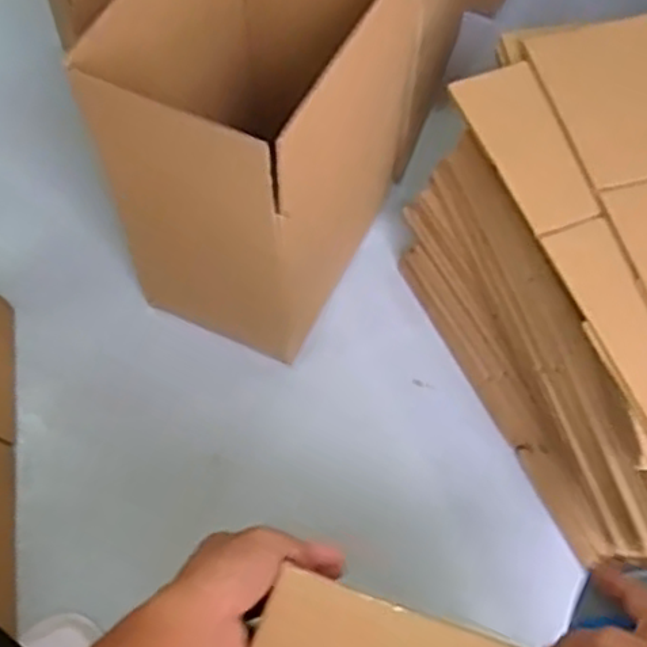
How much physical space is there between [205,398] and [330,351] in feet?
0.532

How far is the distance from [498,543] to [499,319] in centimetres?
24.6

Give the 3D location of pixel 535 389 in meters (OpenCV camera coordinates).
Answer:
(0.218, 0.070, 0.873)

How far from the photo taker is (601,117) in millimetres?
849

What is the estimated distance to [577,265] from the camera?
0.772 metres

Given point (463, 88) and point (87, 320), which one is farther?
point (87, 320)

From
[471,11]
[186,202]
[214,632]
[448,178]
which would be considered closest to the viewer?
[214,632]

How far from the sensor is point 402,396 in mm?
1005

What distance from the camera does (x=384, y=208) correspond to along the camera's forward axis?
1.140 meters

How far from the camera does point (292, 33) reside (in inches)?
38.33

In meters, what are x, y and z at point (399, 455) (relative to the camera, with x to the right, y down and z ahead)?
(0.090, 0.157, 0.991)

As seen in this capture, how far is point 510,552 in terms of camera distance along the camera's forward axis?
0.907 m

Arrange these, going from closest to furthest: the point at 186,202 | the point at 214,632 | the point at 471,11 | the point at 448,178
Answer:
the point at 214,632 < the point at 186,202 < the point at 448,178 < the point at 471,11

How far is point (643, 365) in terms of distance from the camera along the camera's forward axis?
0.719 meters

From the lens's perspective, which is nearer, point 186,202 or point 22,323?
point 186,202

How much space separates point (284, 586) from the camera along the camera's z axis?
0.516m

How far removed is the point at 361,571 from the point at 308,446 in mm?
162

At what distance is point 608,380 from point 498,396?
0.223 m

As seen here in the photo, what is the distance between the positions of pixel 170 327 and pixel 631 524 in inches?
22.29

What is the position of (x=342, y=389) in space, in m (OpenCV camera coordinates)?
(0.023, 0.082, 1.018)

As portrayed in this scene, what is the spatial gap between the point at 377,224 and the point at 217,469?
1.238ft

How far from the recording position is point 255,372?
3.370 ft

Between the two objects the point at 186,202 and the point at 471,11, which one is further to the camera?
the point at 471,11
